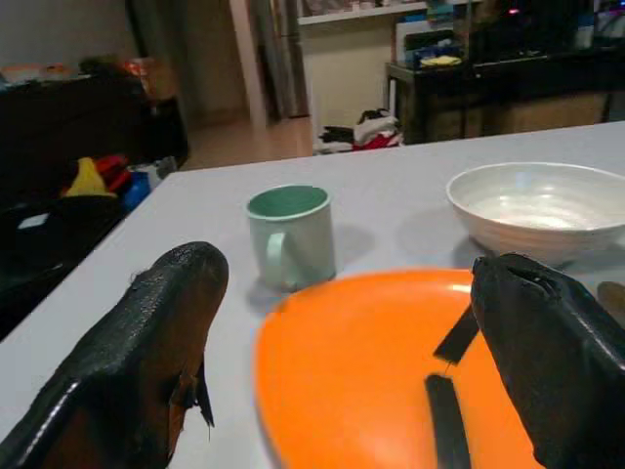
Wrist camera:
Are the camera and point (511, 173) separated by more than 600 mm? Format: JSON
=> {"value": false}
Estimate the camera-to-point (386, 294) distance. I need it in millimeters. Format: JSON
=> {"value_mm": 343}
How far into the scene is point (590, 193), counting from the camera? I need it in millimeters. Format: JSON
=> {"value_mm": 388}
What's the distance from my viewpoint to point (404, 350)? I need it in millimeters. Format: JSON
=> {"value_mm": 291}
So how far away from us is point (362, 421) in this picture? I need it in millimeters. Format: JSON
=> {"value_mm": 244}
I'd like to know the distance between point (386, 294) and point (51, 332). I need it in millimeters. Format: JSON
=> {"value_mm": 308}
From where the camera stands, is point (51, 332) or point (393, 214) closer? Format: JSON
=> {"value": "point (51, 332)"}
